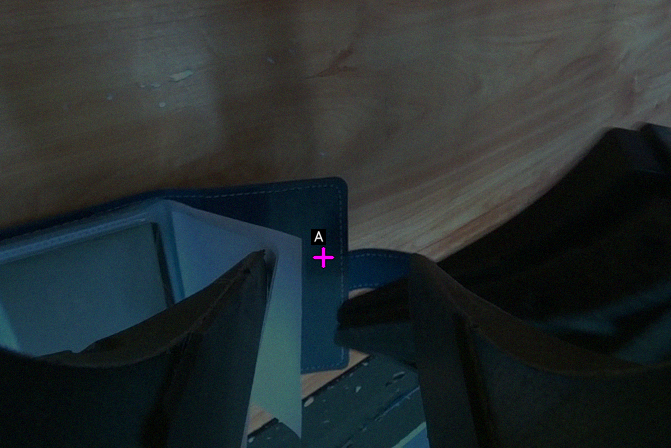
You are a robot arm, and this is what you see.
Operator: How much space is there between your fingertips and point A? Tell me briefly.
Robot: Close to 4.7 centimeters.
